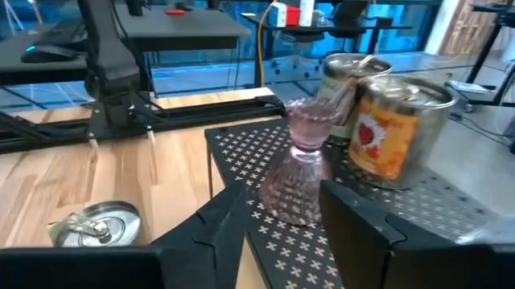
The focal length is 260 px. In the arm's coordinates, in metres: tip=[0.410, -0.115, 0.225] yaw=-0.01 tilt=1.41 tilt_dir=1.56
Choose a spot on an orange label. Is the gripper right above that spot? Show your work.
Orange label: pixel (383, 132)
Going straight down, the gripper lands: below the image
Gap right in the image ≈ 0.096 m
Gap up in the image ≈ 0.118 m
Image right, in the arm's axes = (cos(yaw), sin(yaw)) = (cos(-0.01), sin(-0.01)) = (1.000, -0.010)
Image up, in the arm's axes = (-sin(yaw), cos(yaw)) = (0.010, 1.000)
Move = gap right × image right + gap up × image up = 0.096 × (1.000, -0.010) + 0.118 × (0.010, 1.000) = (0.097, 0.117) m
New position = tip + move = (0.410, -0.115) + (0.097, 0.117) = (0.507, 0.002) m
Distance to move = √(0.097² + 0.117²) = 0.152 m
Lined up (within 0.02 m)? 0.152 ≥ 0.02, so no
